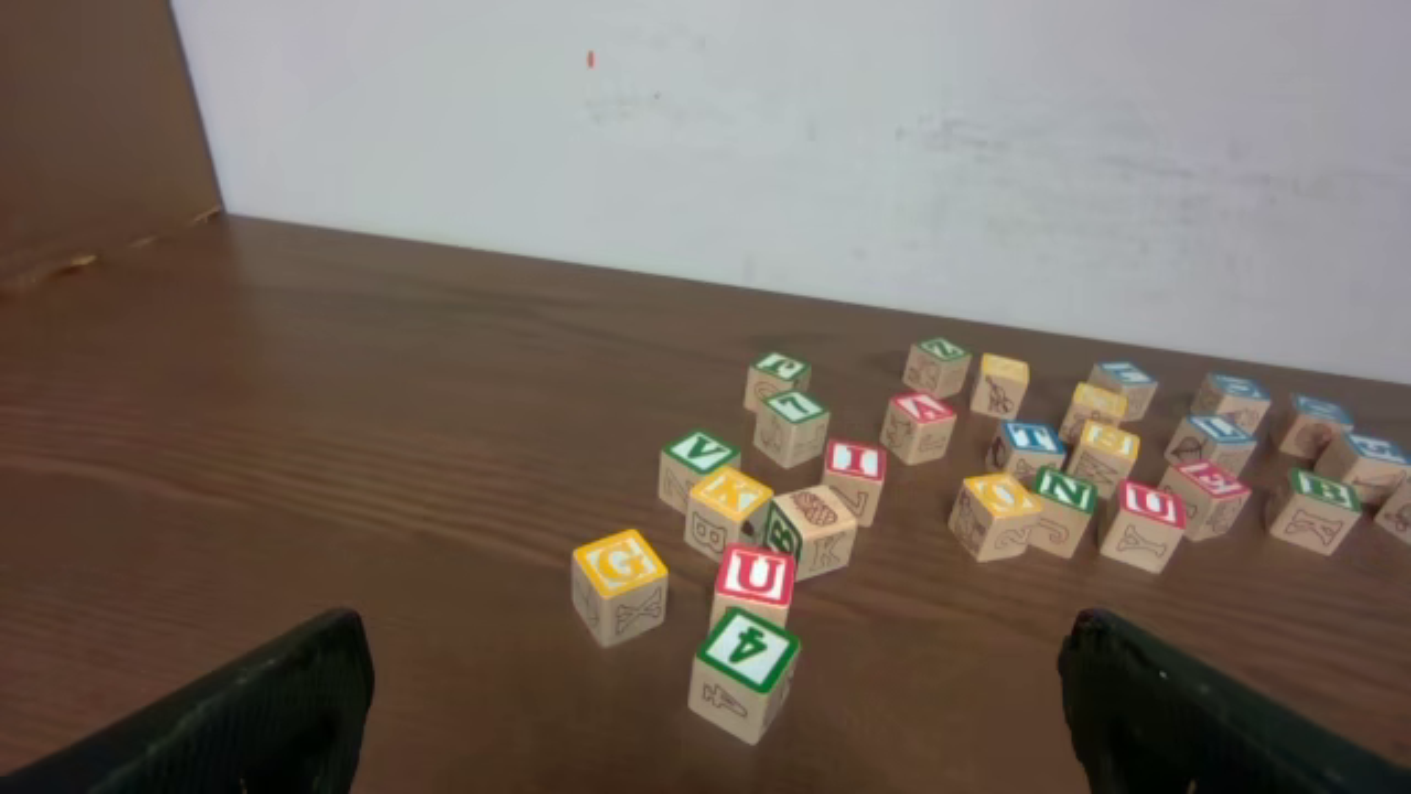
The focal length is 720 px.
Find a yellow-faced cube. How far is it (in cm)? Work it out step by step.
Location: (1002, 382)
Endpoints: (994, 414), (1007, 359)
Apparent size = sqrt((1007 - 994)^2 + (414 - 359)^2) = 57 px
Real size ≈ 3.8 cm
Depth = focal length * real size / apparent size = 720 * 3.8 / 57 = 48.0 cm
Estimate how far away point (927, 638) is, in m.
0.31
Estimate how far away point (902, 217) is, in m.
0.57
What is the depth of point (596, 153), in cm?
58.7
